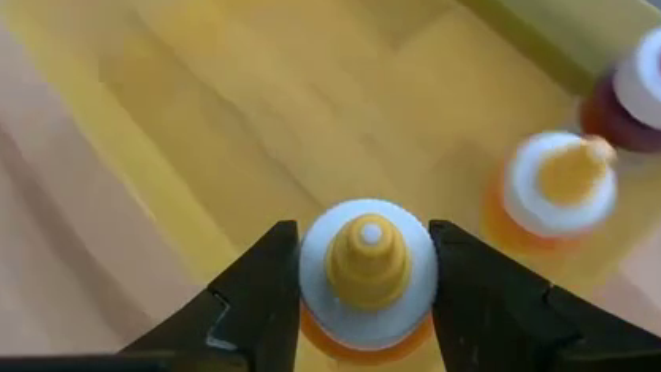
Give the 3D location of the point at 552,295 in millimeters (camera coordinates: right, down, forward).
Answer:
(32, 16, 76)

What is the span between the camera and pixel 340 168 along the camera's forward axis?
0.821ft

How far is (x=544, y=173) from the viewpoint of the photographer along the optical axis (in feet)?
0.502

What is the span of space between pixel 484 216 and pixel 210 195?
5.15 inches

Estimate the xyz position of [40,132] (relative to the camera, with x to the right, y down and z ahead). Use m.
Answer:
(-0.158, -0.029, 0.275)

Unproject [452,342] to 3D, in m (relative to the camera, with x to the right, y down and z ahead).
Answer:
(0.023, 0.029, 0.097)

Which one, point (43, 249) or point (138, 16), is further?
point (138, 16)

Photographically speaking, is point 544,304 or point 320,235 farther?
point 320,235

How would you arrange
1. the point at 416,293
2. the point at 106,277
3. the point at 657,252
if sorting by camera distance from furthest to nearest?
the point at 106,277
the point at 657,252
the point at 416,293

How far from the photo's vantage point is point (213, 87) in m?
0.270

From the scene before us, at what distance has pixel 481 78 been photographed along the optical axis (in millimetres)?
254

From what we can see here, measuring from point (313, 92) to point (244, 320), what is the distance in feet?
0.679

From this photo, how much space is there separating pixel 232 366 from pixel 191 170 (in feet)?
0.710

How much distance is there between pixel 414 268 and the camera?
0.310 ft

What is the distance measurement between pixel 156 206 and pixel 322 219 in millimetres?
177

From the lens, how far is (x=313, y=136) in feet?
0.841

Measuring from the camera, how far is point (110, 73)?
28.0 cm

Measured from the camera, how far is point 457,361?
96mm

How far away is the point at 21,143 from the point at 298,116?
15.3cm

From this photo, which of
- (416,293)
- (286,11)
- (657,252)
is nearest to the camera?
(416,293)

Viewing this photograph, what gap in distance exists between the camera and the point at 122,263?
0.250 m

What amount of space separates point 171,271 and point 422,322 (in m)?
0.178

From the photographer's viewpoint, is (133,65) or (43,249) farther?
(133,65)
